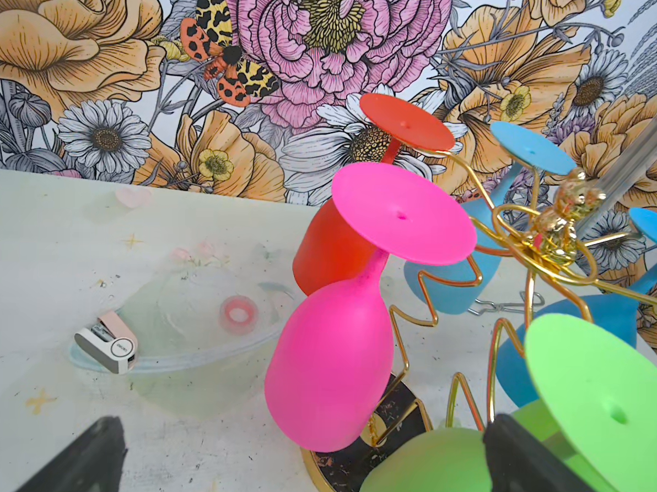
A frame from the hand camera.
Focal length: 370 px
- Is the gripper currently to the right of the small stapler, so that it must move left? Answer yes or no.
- yes
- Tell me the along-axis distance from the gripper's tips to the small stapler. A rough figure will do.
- roughly 241 millimeters
